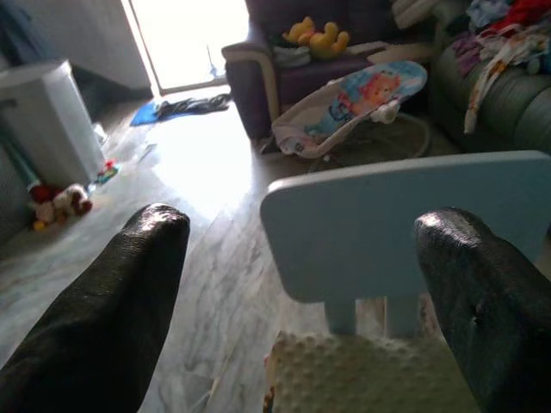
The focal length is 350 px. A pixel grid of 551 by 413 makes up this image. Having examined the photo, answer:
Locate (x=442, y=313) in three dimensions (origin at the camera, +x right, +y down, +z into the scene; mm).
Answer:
(40, 26, 87)

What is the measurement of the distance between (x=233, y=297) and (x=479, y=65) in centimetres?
116.6

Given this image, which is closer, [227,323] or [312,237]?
[312,237]

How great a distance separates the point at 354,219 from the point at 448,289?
36.0 centimetres

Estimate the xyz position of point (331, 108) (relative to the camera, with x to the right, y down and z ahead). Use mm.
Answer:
(233, -442, 1590)

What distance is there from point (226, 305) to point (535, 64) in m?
1.201

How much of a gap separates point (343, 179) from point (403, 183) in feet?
0.232

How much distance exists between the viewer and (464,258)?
0.249 feet

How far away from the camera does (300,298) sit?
497 mm

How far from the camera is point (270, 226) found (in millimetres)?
442

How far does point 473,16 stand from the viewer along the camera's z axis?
134.8 centimetres

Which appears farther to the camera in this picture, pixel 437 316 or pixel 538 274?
pixel 437 316

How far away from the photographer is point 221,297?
1.102m

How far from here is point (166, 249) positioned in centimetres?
8.5

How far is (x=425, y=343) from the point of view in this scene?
0.481 m

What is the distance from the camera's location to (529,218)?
434mm

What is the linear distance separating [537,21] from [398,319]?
1.220 meters

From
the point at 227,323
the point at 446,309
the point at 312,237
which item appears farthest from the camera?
the point at 227,323

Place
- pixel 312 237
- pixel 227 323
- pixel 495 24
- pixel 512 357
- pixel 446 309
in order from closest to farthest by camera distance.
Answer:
pixel 512 357
pixel 446 309
pixel 312 237
pixel 227 323
pixel 495 24

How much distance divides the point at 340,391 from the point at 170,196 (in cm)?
131.1

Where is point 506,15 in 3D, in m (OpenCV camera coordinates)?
(0.804, -0.680, 1.248)

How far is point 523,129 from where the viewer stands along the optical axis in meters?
1.045
